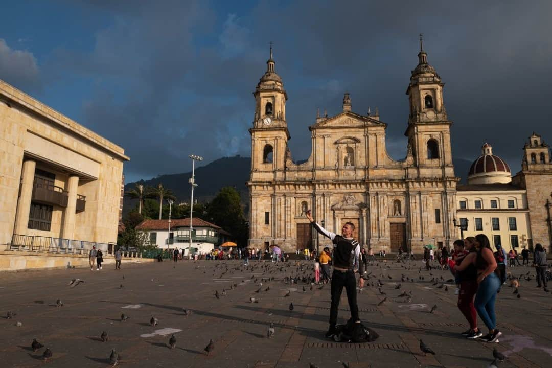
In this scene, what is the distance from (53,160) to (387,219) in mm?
34225

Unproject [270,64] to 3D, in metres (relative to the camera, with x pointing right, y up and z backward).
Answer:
(-0.78, 15.84, -53.22)

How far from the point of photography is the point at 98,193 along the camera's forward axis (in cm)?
3009

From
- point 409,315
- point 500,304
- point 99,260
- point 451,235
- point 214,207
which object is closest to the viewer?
point 409,315

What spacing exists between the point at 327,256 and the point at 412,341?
29.9ft

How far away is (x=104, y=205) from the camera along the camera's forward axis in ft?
99.9

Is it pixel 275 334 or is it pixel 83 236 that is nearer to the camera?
pixel 275 334

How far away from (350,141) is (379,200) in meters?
7.85

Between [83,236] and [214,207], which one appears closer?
[83,236]

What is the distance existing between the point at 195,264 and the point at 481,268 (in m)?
28.2

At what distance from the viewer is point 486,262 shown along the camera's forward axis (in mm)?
5926

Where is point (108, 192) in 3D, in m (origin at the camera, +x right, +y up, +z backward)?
(-12.92, -0.65, -30.98)

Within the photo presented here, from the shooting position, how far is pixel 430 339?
593 centimetres

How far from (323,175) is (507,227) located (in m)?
27.5

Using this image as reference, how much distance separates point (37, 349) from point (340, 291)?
4098mm

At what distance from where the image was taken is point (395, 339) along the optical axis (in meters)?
5.89

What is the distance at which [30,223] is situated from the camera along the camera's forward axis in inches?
1037

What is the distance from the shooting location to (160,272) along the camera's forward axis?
2195 centimetres

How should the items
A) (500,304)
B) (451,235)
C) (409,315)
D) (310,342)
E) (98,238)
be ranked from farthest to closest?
(451,235) → (98,238) → (500,304) → (409,315) → (310,342)

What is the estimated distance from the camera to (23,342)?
550cm

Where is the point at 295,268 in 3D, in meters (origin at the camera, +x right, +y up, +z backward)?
(1.28, -5.65, -26.91)

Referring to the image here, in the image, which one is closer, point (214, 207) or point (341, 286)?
point (341, 286)

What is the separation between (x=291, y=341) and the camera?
5.73 metres
